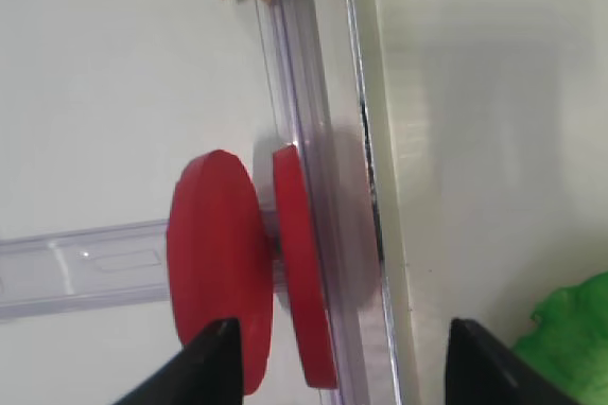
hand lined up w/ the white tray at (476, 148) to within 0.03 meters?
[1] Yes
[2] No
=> [2]
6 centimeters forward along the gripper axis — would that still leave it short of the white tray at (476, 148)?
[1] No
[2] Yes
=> [2]
